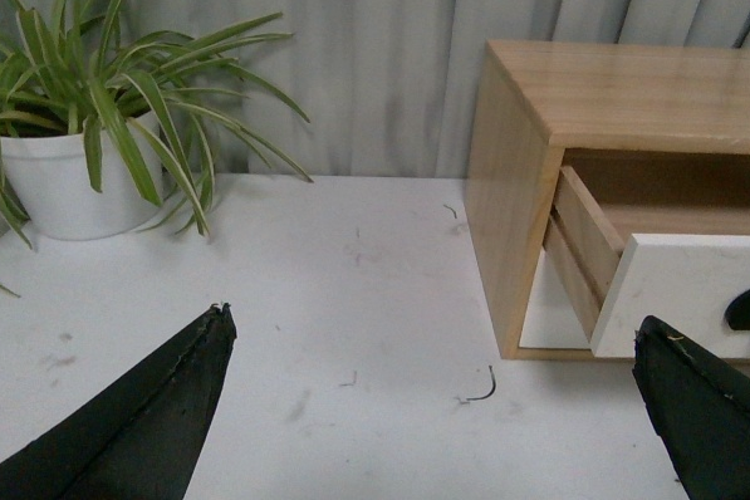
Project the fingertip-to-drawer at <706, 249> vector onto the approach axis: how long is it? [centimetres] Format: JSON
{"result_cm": 11.9}
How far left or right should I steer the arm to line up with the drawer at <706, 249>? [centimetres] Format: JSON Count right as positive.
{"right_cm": 14.8}
